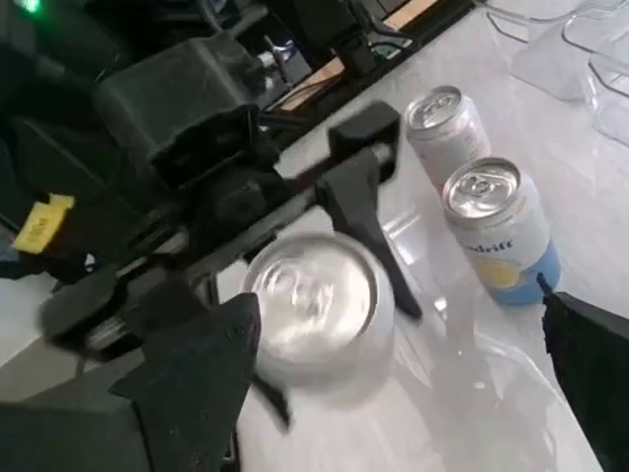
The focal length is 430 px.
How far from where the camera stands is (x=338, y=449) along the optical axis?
1.210 ft

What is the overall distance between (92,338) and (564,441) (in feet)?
0.96

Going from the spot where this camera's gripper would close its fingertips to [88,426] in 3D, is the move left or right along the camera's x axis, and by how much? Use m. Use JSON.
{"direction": "left", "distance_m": 0.050}

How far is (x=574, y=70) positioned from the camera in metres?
0.46

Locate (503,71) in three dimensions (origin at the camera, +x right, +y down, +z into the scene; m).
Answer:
(0.248, -0.216, 0.535)

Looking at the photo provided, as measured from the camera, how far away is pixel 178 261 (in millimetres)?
204

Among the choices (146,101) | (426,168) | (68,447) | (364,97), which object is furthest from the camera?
(364,97)

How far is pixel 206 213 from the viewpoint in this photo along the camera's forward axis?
202mm

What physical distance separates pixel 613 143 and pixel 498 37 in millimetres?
285

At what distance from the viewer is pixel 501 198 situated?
10.55 inches

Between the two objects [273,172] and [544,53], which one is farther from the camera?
[544,53]

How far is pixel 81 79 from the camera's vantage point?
19.8 cm

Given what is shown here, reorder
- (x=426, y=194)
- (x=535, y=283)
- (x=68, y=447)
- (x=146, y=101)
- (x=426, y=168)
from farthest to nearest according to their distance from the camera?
(x=426, y=194)
(x=426, y=168)
(x=535, y=283)
(x=146, y=101)
(x=68, y=447)

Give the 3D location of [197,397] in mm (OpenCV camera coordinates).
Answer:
(-20, 29, 78)

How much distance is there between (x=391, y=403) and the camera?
36.4cm

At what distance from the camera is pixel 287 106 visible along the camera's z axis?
0.77 m

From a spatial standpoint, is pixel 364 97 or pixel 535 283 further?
pixel 364 97

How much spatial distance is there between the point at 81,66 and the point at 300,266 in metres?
0.13

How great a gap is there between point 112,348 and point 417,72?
0.60 meters

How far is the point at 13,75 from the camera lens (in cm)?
18.4

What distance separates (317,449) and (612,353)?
0.35m

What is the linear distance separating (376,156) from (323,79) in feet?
1.99

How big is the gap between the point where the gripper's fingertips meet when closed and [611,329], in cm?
4.6

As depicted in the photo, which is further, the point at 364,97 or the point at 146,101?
the point at 364,97

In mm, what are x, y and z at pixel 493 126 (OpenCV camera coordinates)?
(212, -130, 486)

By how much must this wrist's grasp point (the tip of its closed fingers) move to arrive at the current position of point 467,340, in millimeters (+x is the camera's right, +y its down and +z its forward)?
(108, 71, 249)

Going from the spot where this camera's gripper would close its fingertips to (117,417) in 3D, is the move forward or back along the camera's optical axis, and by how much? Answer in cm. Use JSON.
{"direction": "back", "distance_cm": 4.9}
